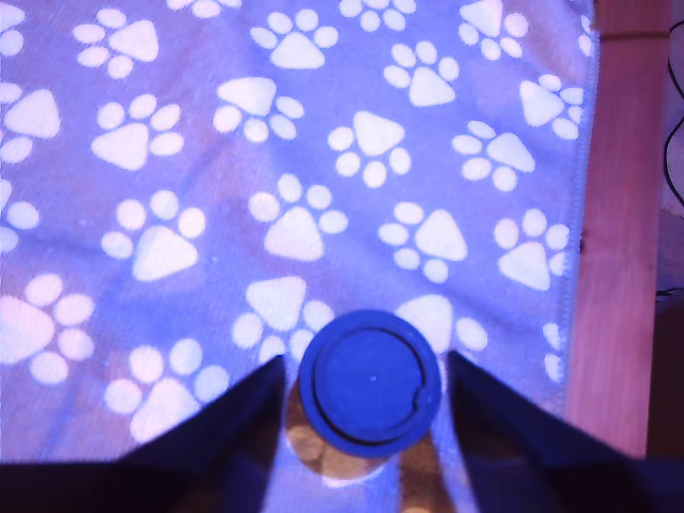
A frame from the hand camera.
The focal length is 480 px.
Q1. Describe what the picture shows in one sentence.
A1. A round blue-topped object sits between two dark, blurry gripper fingers above a cloth with white paw prints, with a wooden edge on the right.

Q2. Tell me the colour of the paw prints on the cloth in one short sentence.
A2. The paw prints are white.

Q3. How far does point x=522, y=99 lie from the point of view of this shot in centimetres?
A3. around 20.0 cm

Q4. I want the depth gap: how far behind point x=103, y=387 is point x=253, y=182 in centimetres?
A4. around 2.6 cm

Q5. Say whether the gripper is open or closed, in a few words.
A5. Partly open, around an object.

